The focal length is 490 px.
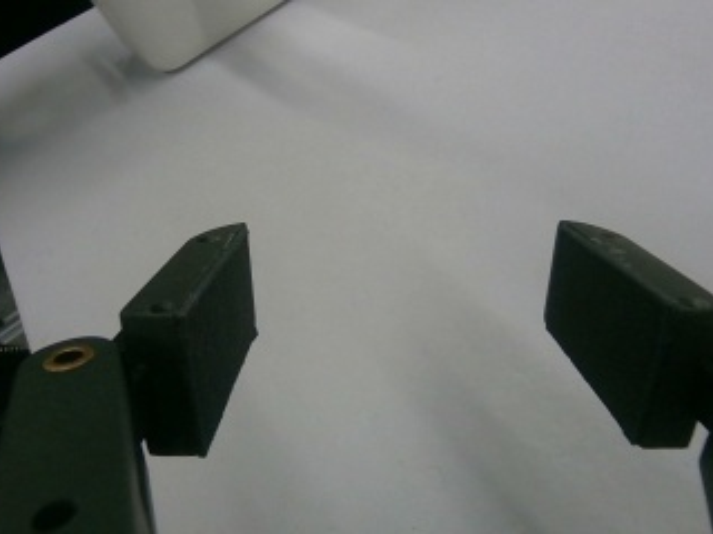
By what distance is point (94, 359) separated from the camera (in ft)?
0.23

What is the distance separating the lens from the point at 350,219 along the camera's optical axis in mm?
221

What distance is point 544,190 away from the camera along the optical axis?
199 millimetres

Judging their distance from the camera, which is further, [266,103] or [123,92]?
[123,92]

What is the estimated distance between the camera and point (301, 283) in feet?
0.68

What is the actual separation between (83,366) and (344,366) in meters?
0.12

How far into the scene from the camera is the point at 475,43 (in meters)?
0.28

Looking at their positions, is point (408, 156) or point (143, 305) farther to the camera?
point (408, 156)

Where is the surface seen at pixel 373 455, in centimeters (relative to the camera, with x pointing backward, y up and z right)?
(-15.5, -6.0, 0.6)

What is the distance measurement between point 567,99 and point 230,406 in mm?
204

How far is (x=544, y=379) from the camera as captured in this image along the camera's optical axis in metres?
0.15

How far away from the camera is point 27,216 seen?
0.994 ft

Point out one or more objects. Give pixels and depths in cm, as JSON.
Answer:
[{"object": "bare white sheet", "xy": [431, 134], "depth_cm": 24.0}]

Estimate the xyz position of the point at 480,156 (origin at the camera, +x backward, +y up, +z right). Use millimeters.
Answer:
(-221, 51, 57)

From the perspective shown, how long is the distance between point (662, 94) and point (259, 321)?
204 millimetres

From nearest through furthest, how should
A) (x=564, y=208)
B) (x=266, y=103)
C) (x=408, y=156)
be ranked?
(x=564, y=208) < (x=408, y=156) < (x=266, y=103)

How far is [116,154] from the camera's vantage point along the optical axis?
12.46 inches

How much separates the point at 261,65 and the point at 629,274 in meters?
0.31
